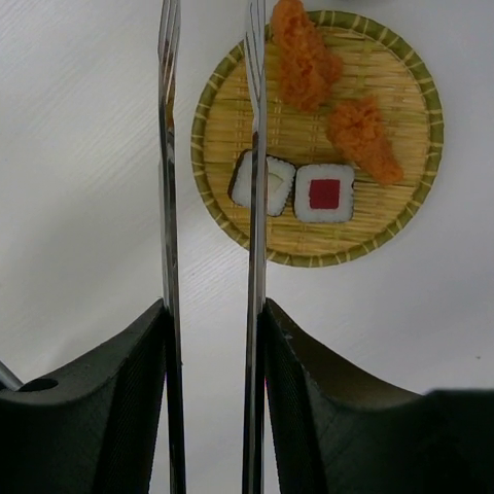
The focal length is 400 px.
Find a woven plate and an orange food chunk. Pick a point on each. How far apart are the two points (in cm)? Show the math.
Woven plate: pixel (384, 67), depth ≈ 27.5 cm
Orange food chunk: pixel (357, 133), depth ≈ 26.3 cm
Difference across the image ≈ 5.4 cm
Depth difference = 27.5 - 26.3 = 1.2 cm
Distance = sqrt(difference across the image^2 + depth difference^2) = sqrt(5.4^2 + 1.2^2) = 5.5 cm
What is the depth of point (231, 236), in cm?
30.9
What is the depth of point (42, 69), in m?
0.301
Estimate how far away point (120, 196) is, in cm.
32.7
